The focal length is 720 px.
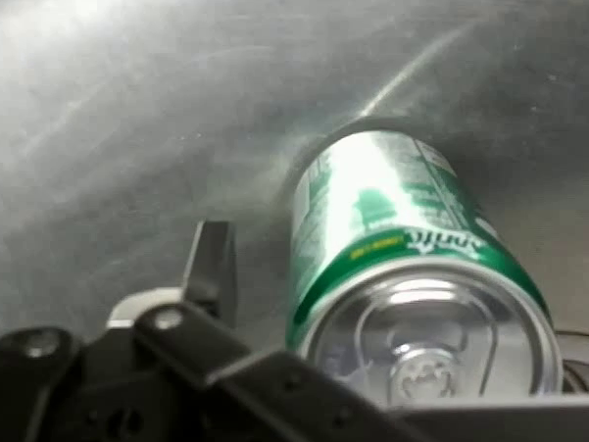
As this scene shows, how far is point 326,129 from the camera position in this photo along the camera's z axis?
237 mm

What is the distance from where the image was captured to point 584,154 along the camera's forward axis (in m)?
0.237

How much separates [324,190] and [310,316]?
0.058 m

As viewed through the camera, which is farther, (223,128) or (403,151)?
(223,128)

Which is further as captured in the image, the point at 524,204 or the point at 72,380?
the point at 524,204

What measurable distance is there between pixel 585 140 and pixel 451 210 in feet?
0.321

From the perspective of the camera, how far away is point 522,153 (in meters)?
0.238

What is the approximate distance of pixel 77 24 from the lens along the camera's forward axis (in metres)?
0.226

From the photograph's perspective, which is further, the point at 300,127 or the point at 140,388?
the point at 300,127

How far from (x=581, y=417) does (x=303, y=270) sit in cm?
7.9

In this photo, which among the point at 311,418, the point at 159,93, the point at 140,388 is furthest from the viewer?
the point at 159,93

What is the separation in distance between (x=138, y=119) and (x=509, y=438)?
17.6 centimetres

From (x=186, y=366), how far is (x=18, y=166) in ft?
0.546

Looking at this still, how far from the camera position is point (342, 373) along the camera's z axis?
0.497 feet

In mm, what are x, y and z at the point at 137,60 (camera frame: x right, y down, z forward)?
(-51, -52, 230)

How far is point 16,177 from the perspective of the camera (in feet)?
0.799

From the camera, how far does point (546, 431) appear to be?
0.092 metres

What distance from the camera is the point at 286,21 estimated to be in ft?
0.737

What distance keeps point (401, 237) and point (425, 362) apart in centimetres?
2.6

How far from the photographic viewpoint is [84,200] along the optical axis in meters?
0.246

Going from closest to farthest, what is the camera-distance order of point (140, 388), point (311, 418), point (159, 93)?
point (311, 418) → point (140, 388) → point (159, 93)

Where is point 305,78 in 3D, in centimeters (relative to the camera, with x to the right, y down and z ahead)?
(0.4, -4.7, 23.1)

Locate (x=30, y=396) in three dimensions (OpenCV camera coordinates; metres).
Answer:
(-0.035, 0.023, 0.097)
